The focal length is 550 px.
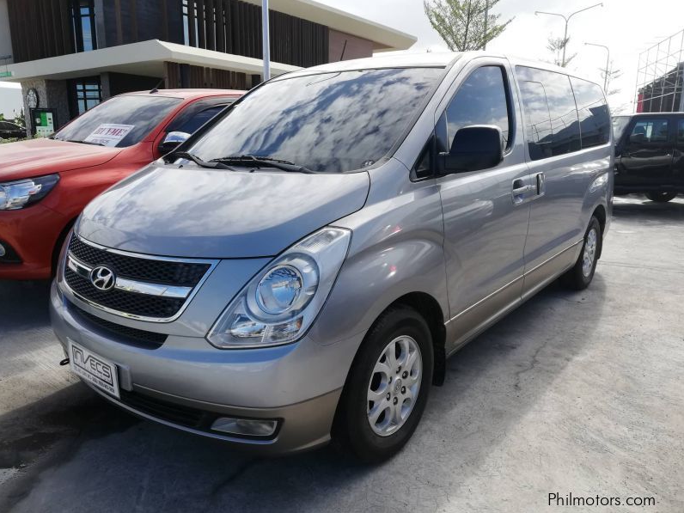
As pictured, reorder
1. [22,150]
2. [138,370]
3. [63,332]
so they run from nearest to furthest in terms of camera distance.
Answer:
[138,370] < [63,332] < [22,150]

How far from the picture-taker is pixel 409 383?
2470 mm

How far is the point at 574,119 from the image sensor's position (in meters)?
4.22

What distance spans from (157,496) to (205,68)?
675 inches

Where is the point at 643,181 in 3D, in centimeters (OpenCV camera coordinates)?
(526, -130, 954)

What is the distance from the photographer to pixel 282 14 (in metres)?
22.9

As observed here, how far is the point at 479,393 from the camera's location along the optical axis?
10.1ft

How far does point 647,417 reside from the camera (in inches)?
112

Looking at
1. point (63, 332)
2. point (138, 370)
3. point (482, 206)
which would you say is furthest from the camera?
point (482, 206)

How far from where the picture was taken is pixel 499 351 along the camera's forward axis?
3647mm

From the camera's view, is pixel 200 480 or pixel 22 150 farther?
pixel 22 150

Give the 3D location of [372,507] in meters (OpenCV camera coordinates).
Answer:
(0.12, 0.99, 2.16)

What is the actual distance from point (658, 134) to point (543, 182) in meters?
7.37

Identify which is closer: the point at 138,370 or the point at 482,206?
the point at 138,370

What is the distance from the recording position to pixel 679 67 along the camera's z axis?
2435 cm

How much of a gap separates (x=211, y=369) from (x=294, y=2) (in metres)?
22.1

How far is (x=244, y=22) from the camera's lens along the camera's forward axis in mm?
20940

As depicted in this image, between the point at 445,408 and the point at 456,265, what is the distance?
2.65 ft

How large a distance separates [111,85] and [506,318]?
18.2 meters

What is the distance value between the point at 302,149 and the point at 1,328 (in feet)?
9.22

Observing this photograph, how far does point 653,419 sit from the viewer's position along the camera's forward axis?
9.28ft

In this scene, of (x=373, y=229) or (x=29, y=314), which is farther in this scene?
(x=29, y=314)

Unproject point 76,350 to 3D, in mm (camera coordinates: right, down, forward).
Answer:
(-1134, 399, 2327)
